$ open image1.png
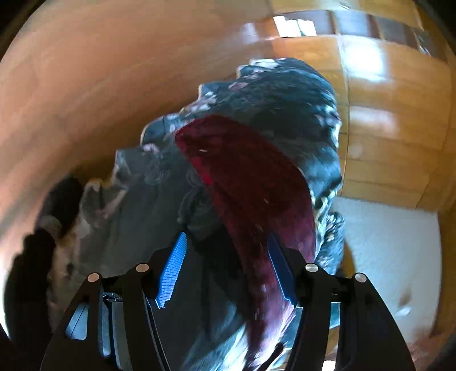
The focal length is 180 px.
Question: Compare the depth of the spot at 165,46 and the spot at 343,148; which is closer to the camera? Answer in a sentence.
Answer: In this photo, of the spot at 165,46 and the spot at 343,148, the one closer to the camera is the spot at 165,46.

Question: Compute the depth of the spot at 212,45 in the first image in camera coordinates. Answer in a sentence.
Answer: The depth of the spot at 212,45 in the first image is 668 mm.

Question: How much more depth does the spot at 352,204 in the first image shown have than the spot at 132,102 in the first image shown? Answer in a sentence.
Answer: The distance from the camera to the spot at 352,204 in the first image shown exceeds that to the spot at 132,102 in the first image shown by 1624 mm.

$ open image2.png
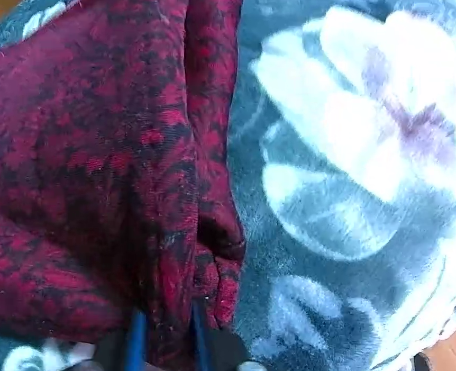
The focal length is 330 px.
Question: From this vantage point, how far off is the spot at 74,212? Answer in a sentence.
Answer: Seen from the camera, the spot at 74,212 lies at a depth of 125 mm.

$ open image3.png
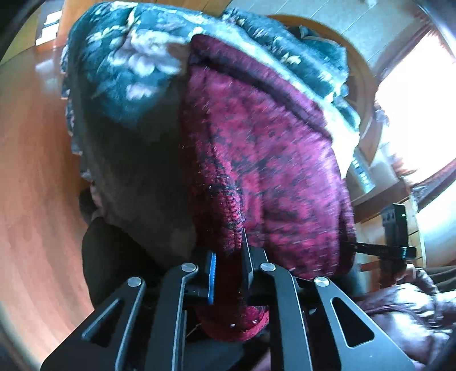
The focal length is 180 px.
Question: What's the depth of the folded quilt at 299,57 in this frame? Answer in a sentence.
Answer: The folded quilt at 299,57 has a depth from the camera of 827 mm.

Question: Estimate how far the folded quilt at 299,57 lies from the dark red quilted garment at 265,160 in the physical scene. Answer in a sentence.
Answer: The segment joining the dark red quilted garment at 265,160 and the folded quilt at 299,57 has a length of 1146 mm.

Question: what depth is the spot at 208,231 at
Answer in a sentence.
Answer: The spot at 208,231 sits 105 mm from the camera.

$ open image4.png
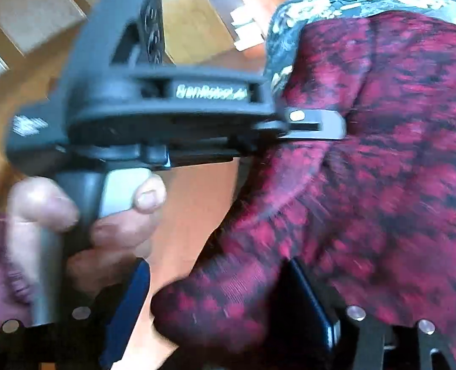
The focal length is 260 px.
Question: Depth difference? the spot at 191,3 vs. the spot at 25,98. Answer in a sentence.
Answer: In this image, the spot at 191,3 is behind the spot at 25,98 by roughly 847 mm.

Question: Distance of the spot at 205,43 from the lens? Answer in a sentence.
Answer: The image puts the spot at 205,43 at a depth of 2479 mm.

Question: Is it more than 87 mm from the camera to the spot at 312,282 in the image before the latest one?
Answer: no

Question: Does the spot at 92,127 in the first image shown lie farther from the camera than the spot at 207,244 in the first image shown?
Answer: yes

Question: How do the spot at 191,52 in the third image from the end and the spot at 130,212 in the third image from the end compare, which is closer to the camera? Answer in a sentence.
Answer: Checking the spot at 191,52 in the third image from the end against the spot at 130,212 in the third image from the end, the one with less depth is the spot at 130,212 in the third image from the end.

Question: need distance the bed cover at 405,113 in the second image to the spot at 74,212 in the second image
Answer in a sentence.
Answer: The distance from the bed cover at 405,113 in the second image to the spot at 74,212 in the second image is 172 mm.

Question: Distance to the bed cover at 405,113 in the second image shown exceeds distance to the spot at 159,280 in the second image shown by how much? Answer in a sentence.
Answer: The distance from the camera to the bed cover at 405,113 in the second image shown exceeds that to the spot at 159,280 in the second image shown by 54 mm.

